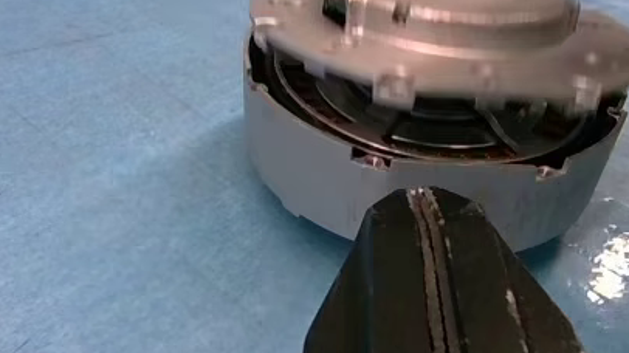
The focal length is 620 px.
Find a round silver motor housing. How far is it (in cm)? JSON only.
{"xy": [465, 79], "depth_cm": 10.9}
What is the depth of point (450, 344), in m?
0.06
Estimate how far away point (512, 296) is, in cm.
7.0
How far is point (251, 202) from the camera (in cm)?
15.2
